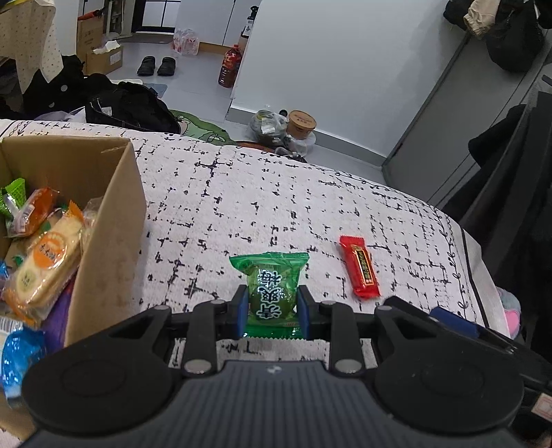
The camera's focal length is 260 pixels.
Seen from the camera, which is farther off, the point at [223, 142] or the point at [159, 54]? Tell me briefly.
My answer is the point at [159, 54].
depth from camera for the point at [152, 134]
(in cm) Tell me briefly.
30.5 cm or so.
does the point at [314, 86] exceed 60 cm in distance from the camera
Yes.
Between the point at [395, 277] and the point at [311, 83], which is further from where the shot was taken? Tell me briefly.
The point at [311, 83] is further away.
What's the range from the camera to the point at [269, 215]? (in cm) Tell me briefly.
Roughly 27.4 cm from the viewpoint.
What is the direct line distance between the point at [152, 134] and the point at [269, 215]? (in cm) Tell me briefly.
20.0 cm or so.
